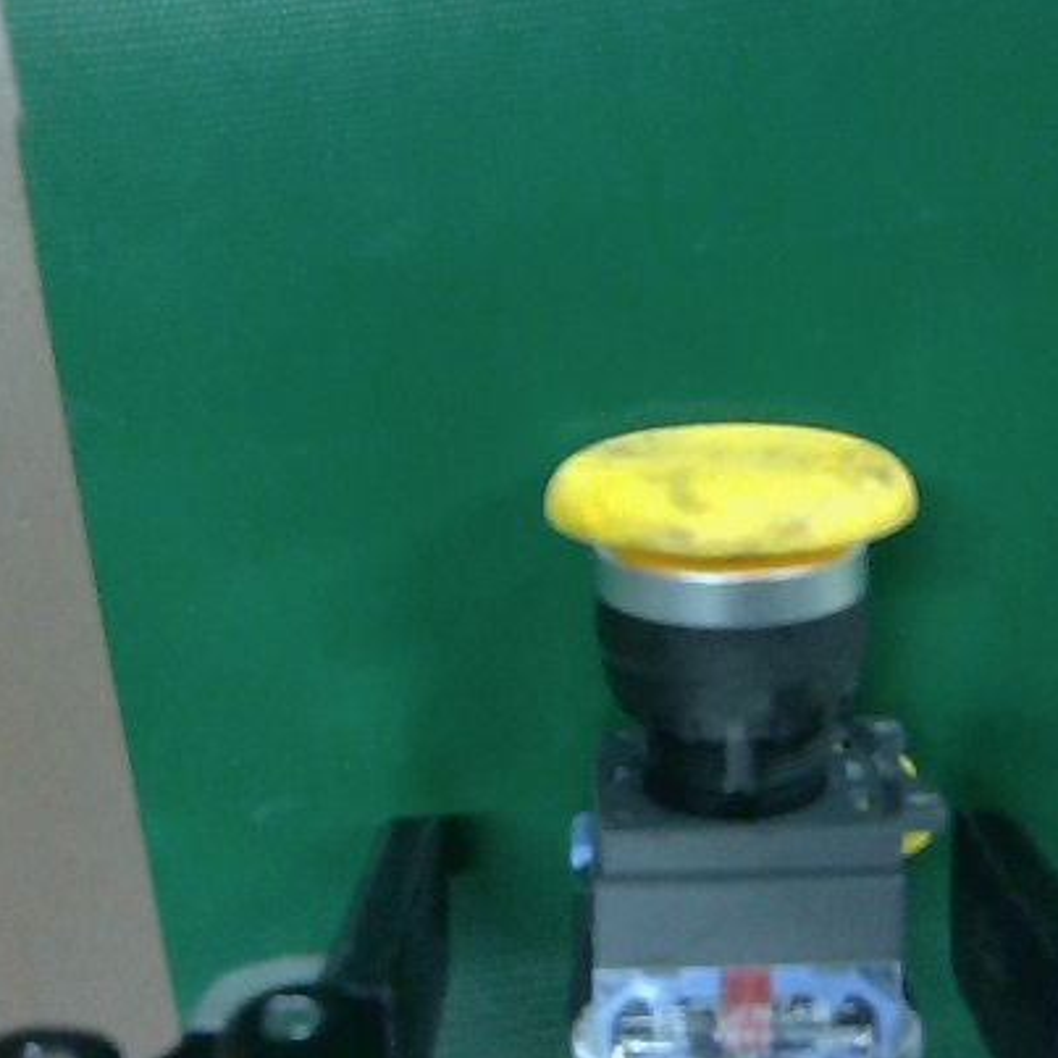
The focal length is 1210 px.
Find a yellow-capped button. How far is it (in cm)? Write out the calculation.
Location: (686, 497)
Edge pixels: (547, 494), (914, 494)
Size in pixels = 914 − 547 = 367 px
Actual size ≈ 3.9 cm
Distance from the camera = focal length × actual size / size in pixels = 1210 × 3.9 / 367 = 12.9 cm
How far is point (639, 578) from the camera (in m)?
0.12
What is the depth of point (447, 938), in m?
0.14
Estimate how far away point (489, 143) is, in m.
0.14
